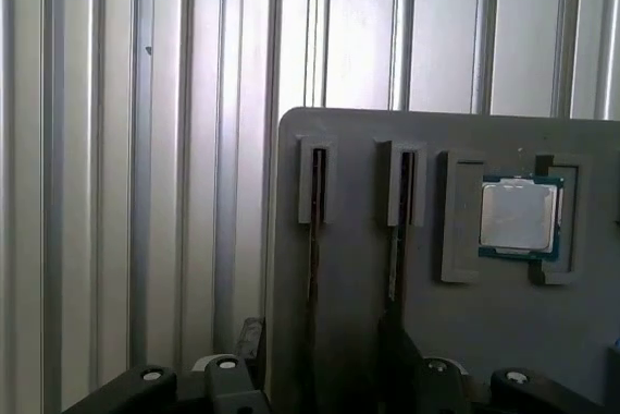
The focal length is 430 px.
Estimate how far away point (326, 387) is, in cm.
19.8
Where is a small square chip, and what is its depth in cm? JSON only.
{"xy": [522, 206], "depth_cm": 18.5}
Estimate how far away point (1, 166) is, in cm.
19.0
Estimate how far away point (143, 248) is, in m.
0.195
